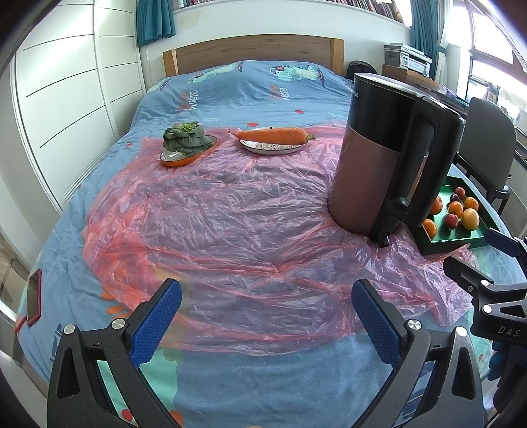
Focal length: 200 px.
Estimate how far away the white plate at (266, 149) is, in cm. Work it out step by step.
Actual size ≈ 13.9 cm
Edge pixels: (243, 146), (298, 150)
Size in pixels = sqrt((298 - 243)^2 + (150 - 146)^2) = 55 px
Depth = focal length * actual size / size in pixels = 200 * 13.9 / 55 = 50.5 cm
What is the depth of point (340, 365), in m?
0.17
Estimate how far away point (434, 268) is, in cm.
21.7
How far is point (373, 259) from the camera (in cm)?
24.5
